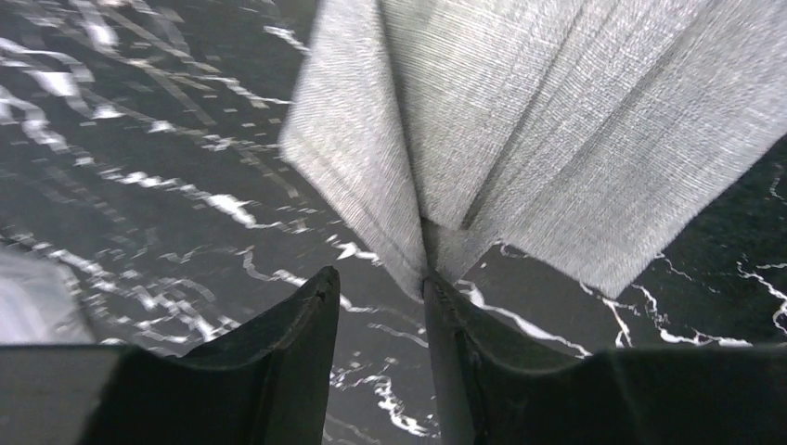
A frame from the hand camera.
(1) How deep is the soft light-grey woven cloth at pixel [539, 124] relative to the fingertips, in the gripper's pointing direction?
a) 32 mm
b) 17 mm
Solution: a)
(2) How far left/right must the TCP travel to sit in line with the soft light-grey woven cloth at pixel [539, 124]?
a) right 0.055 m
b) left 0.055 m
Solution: a)
